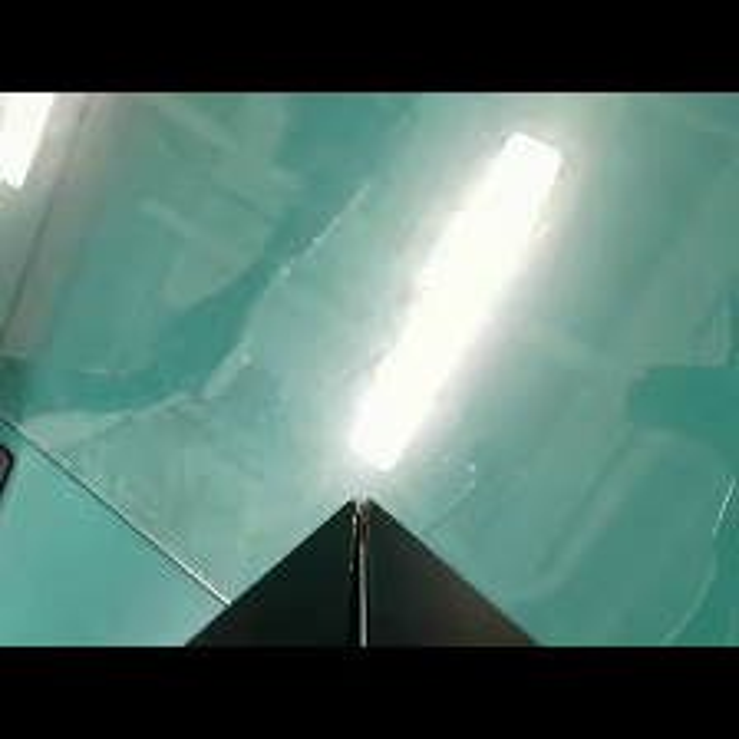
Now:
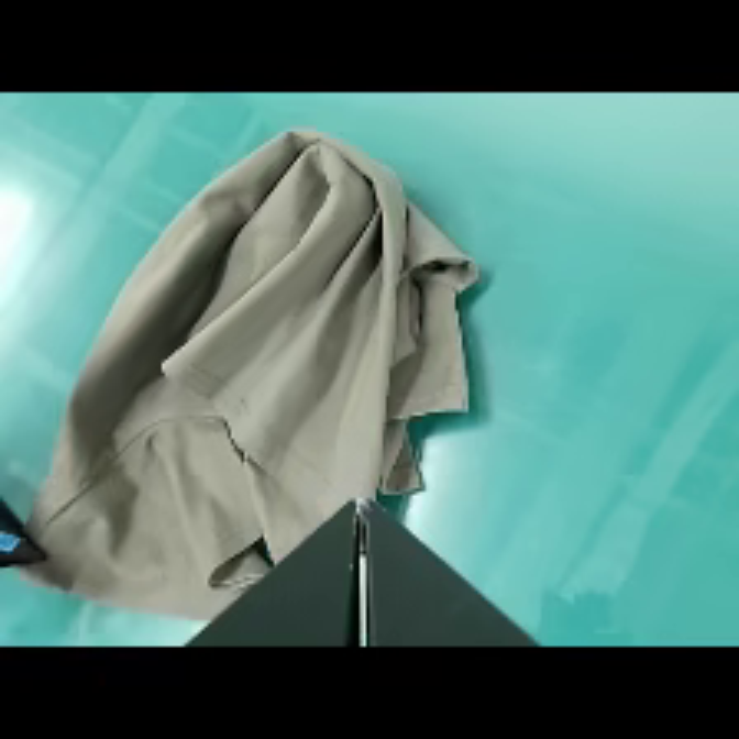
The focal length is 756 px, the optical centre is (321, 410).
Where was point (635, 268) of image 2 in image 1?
out of view
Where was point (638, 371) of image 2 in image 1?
out of view
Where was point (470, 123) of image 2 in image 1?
out of view
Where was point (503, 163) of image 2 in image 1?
out of view
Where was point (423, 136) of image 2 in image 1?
out of view
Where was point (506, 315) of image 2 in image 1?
out of view
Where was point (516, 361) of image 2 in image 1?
out of view
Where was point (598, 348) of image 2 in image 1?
out of view
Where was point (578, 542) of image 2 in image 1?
out of view
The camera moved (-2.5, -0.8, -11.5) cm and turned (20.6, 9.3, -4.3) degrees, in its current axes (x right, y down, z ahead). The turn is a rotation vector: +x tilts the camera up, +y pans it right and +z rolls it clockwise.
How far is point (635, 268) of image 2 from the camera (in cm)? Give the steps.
Same point in image 1: out of view, so can't triangulate
Depth by eye ≈ 52.8 cm
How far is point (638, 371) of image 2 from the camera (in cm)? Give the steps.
Same point in image 1: out of view, so can't triangulate
Depth by eye ≈ 51.9 cm
